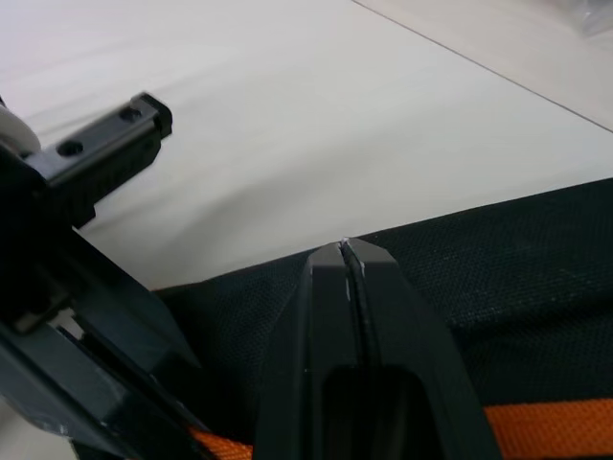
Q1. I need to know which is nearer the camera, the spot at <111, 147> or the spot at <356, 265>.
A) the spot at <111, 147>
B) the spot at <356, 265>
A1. B

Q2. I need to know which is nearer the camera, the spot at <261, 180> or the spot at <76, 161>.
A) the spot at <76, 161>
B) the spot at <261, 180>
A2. A

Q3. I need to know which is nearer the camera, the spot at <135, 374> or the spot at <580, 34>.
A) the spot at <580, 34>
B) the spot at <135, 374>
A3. B

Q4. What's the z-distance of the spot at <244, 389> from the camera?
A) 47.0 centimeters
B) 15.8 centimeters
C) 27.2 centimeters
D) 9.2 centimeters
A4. D

